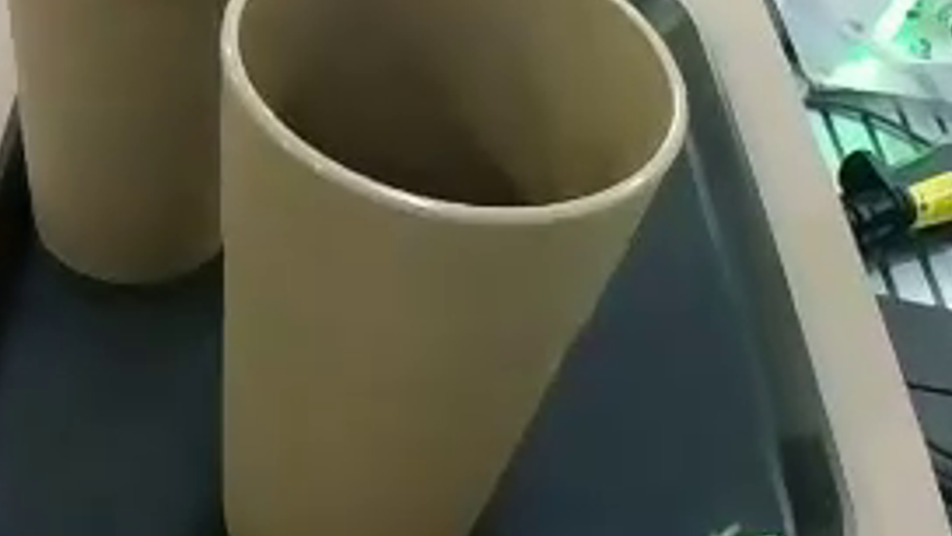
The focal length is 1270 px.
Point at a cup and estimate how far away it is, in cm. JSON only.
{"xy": [449, 113], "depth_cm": 28.6}
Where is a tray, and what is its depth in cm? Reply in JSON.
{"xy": [68, 422], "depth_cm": 34.4}
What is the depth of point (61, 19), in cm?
30.7
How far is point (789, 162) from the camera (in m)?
0.477
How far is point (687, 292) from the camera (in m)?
0.433
